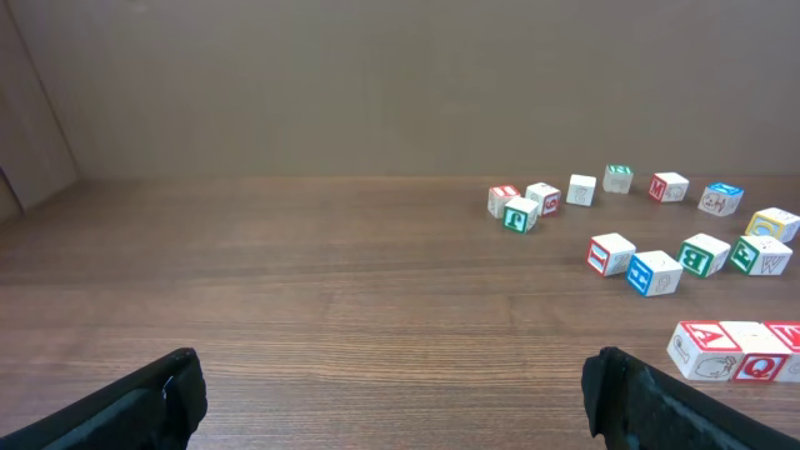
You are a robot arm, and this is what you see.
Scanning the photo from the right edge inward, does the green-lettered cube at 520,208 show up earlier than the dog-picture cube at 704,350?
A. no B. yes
A
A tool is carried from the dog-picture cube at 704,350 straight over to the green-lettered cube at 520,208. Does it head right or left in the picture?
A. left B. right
A
